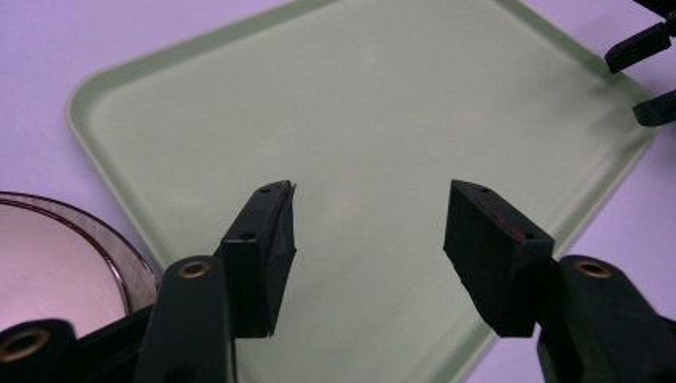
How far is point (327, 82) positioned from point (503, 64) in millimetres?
160

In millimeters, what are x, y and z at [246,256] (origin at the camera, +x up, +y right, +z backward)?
(-14, -19, -73)

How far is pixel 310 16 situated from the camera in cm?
28.9

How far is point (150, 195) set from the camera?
19.5 cm

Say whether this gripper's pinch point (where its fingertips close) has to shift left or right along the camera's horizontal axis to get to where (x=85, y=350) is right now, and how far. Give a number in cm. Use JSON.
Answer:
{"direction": "left", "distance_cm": 5.4}

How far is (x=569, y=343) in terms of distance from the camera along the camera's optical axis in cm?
6.2

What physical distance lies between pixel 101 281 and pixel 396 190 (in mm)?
165

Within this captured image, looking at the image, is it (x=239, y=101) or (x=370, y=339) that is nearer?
(x=370, y=339)

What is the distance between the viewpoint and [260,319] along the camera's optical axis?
0.250ft

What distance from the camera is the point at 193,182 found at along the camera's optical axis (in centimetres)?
20.3

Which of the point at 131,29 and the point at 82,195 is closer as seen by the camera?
the point at 82,195

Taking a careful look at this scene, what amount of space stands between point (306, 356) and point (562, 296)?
13.4cm

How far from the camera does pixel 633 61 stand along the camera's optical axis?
28.7 centimetres

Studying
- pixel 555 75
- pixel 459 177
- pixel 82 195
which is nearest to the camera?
pixel 82 195

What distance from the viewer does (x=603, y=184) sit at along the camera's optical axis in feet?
0.823

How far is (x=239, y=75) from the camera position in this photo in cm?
24.7

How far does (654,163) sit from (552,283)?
0.298m

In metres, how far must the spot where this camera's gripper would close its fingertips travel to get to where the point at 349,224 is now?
0.094

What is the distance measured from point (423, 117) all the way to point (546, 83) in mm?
129

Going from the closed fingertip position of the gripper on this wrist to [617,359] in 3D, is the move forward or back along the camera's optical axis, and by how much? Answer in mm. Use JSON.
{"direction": "back", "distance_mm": 66}

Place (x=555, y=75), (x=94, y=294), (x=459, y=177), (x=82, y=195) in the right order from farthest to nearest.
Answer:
(x=555, y=75), (x=459, y=177), (x=82, y=195), (x=94, y=294)

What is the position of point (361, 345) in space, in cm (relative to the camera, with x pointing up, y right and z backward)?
(-7.8, 1.2, -17.6)

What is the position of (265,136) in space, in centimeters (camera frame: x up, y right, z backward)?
(3.6, -4.8, -22.6)

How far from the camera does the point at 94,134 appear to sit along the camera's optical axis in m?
0.206

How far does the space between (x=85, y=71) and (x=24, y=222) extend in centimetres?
12.1

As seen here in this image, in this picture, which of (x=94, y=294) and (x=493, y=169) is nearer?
(x=94, y=294)

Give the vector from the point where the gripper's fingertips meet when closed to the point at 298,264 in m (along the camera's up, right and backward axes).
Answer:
(-0.032, -0.031, -0.077)
